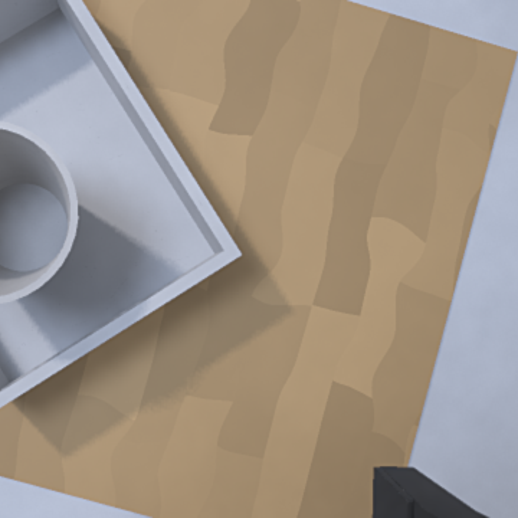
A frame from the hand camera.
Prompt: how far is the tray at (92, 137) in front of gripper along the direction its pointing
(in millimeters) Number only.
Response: 198

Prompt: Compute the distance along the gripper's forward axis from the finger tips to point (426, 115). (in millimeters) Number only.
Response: 208

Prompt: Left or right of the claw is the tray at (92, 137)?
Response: left

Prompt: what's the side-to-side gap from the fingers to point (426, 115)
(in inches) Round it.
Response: right by 6

